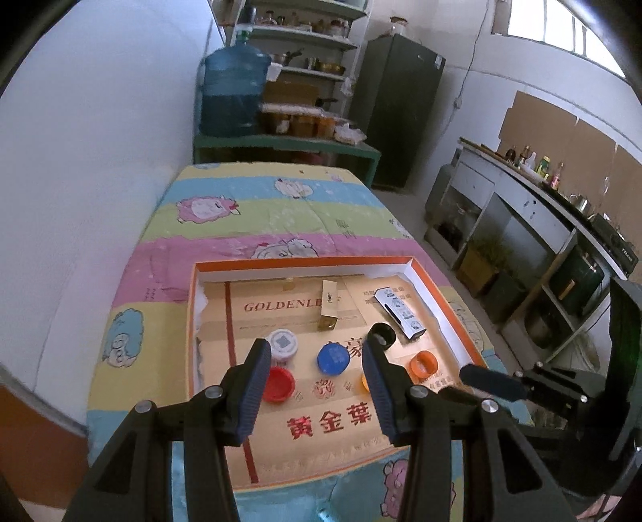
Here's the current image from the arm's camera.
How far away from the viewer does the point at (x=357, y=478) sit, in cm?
Somewhere near 15.4 centimetres.
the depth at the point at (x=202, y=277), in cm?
That's 26.4 centimetres.
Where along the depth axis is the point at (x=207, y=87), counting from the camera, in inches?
About 25.6 inches from the camera.
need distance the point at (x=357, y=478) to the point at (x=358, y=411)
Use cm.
Estimated: 6.5 centimetres.
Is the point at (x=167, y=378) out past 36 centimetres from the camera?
no
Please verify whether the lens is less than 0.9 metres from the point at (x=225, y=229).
yes
